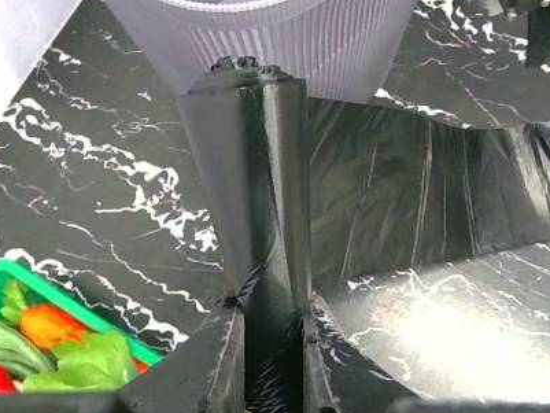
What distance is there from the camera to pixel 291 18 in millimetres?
276

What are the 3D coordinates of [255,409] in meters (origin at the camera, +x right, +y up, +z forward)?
(-0.005, -0.049, 0.128)

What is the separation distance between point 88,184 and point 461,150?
0.39m

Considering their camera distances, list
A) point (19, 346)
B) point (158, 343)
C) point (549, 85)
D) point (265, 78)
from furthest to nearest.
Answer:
point (549, 85) > point (158, 343) > point (19, 346) > point (265, 78)

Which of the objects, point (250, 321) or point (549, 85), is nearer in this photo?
point (250, 321)

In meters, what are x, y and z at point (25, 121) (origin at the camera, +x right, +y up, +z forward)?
(-0.273, 0.093, 0.590)

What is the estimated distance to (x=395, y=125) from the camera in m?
0.55

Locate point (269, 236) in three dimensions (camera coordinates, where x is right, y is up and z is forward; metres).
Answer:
(-0.001, -0.007, 0.114)

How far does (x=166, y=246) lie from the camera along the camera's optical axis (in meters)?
0.54

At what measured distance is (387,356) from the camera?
49.3 centimetres

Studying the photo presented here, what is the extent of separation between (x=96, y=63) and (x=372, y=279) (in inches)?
14.95

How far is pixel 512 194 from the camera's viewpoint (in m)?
0.52

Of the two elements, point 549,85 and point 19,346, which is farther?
point 549,85

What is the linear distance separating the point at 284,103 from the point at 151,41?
0.924ft

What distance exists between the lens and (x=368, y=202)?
533mm

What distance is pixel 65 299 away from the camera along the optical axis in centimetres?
47.0

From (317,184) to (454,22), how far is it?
0.23 metres

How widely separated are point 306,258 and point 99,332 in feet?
1.28

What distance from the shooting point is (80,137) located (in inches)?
22.78

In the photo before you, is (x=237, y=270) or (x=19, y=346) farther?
(x=19, y=346)

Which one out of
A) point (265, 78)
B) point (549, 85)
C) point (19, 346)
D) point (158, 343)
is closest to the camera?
point (265, 78)

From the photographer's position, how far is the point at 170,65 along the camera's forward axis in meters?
0.39

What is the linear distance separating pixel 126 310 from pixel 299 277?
441mm
